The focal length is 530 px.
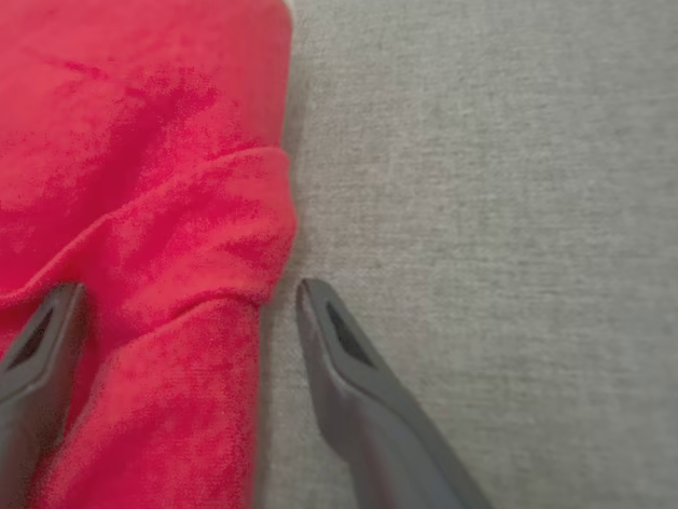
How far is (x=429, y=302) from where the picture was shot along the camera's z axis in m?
0.10

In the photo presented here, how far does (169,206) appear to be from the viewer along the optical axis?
0.323 ft

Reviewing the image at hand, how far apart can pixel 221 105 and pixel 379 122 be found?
0.05 metres

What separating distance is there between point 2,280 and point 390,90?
0.355ft

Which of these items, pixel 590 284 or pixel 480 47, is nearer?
pixel 590 284

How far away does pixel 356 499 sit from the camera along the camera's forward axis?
3.31 inches

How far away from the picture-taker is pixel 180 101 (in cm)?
10.6

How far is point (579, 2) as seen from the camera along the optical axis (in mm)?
162

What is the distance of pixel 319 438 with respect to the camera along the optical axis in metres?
0.09

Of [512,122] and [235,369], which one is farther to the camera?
[512,122]

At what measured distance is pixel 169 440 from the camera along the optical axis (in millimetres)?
79

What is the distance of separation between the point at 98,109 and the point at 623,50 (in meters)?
0.12

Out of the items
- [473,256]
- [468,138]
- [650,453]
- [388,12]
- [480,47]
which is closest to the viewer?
[650,453]

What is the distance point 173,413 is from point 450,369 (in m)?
0.05

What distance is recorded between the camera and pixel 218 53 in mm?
110

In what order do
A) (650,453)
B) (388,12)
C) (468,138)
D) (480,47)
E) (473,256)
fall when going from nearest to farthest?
(650,453) → (473,256) → (468,138) → (480,47) → (388,12)

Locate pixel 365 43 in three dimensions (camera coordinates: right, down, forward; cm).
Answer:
(0.7, -6.4, 16.8)

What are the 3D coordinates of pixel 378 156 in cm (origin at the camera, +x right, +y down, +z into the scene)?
(0.9, -2.3, 13.2)

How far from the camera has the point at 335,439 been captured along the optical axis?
0.09 metres

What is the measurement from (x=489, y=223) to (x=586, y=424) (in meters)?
0.04

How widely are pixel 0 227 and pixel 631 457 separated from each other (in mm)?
112

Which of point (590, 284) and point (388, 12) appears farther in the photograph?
point (388, 12)

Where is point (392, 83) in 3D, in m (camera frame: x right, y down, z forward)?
(0.014, -0.046, 0.151)
